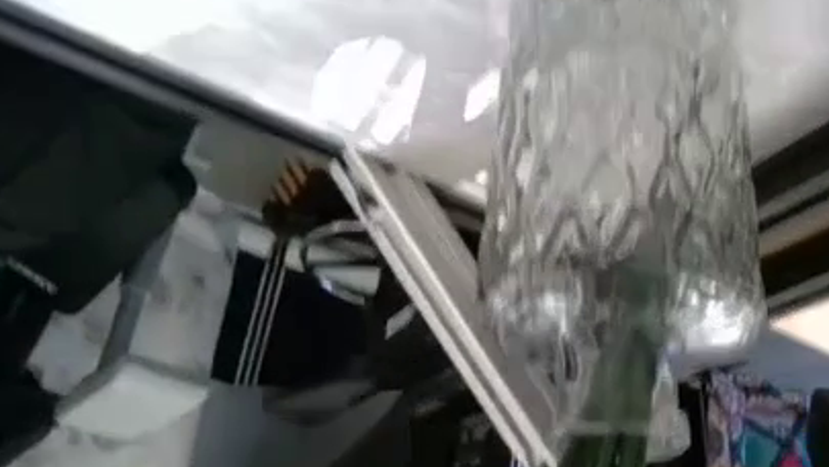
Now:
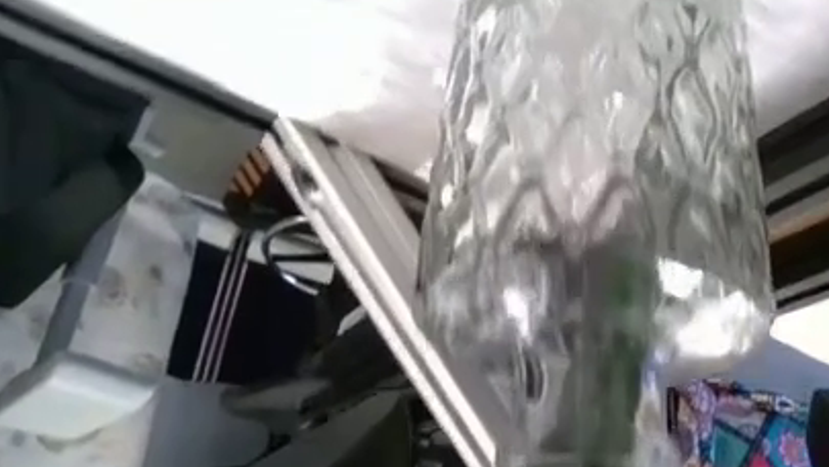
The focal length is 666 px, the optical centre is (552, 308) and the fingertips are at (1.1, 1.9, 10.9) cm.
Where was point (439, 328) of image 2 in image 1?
[493, 328]
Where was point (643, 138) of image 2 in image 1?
[656, 176]
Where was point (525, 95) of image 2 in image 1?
[562, 141]
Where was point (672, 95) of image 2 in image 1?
[679, 140]
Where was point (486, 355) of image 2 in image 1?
[531, 348]
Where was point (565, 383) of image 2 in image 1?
[596, 368]
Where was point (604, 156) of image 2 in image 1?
[626, 191]
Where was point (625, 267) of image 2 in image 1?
[642, 278]
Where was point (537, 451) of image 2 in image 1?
[578, 422]
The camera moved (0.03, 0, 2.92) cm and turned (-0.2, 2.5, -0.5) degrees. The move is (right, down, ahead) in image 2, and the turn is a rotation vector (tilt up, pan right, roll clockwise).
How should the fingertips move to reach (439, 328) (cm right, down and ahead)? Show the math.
In image 1: (493, 328)
Lens distortion: small
Without the rotation = (493, 328) rotated by (0.2, -2.5, 0.5) degrees = (463, 325)
Shift in x = 463 - 439 = 24 px
Pixels from centre = 463 - 552 = -89 px
Depth = (focal length · move right - pixels from centre · move ahead) / shift = (666 · 0.03 - (-89) · 2.92) / 24 = (19.98 - (-259.88)) / 24 = 279.86 / 24 = 11.7 cm
Right of the camera = (x - centre x) · depth / focal length = (439 - 552) · 11.7 / 666 = -2.0 cm
Down from the camera = (y - centre y) · depth / focal length = (328 - 308) · 11.7 / 666 = 0.4 cm
From the fingertips = (right, down, depth) - fingertips = (-2.0, 0.4, 11.7) - (1.1, 1.9, 10.9) = (-3.1, -1.5, 0.8) cm
Between the fingers? maybe
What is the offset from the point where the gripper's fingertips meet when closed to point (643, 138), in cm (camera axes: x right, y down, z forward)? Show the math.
In image 1: (656, 176)
Lens distortion: small
Without the rotation = (656, 176) rotated by (0.2, -2.5, 0.5) degrees = (628, 175)
Shift in y = 175 - 138 = 37 px
Pixels from centre = 175 - 308 = -133 px
Depth = (focal length · move down - pixels from centre · move ahead) / shift = (666 · 0 - (-133) · 2.92) / 37 = (0 - (-388.36)) / 37 = 388.36 / 37 = 10.5 cm
Right of the camera = (x - centre x) · depth / focal length = (643 - 552) · 10.5 / 666 = 1.4 cm
Down from the camera = (y - centre y) · depth / focal length = (138 - 308) · 10.5 / 666 = -2.7 cm
From the fingertips = (right, down, depth) - fingertips = (1.4, -2.7, 10.5) - (1.1, 1.9, 10.9) = (0.3, -4.6, -0.4) cm
Between the fingers? no
